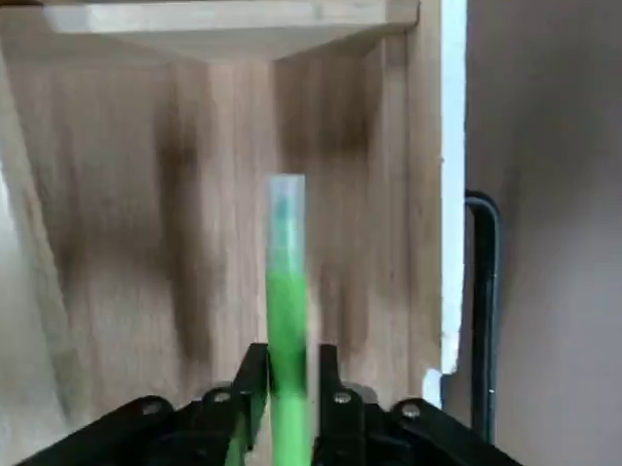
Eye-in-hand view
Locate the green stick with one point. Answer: (285, 294)
